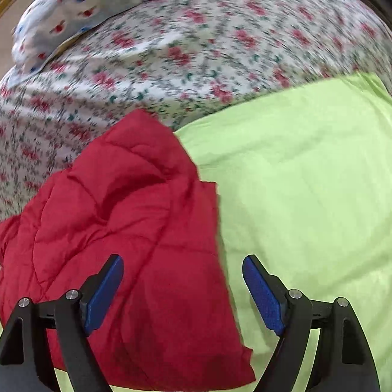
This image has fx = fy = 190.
What's the camera's distance to the jacket at column 124, row 229?
Answer: 15.8 cm.
Which sits in front relative to the camera, the green sheet at column 314, row 180 or the surface at column 78, row 292?
Answer: The surface at column 78, row 292.
What's the camera depth reading for the surface at column 58, row 252?
Answer: 14.2 cm.
How much distance separates the camera from the surface at column 54, row 291?
Answer: 11.3 cm.
